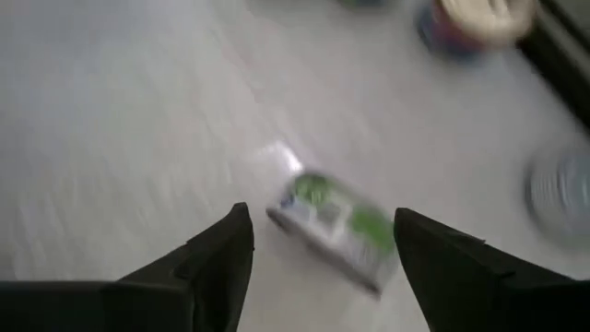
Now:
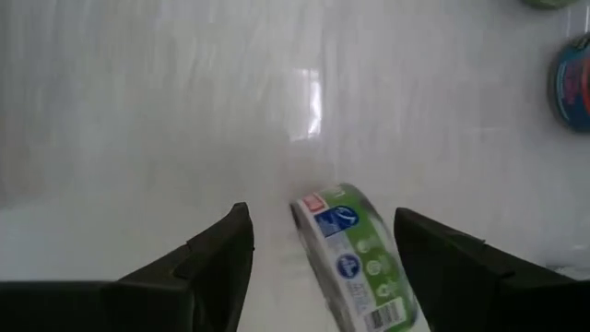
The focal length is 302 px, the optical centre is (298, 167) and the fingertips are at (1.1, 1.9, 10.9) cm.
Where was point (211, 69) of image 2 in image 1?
[187, 181]
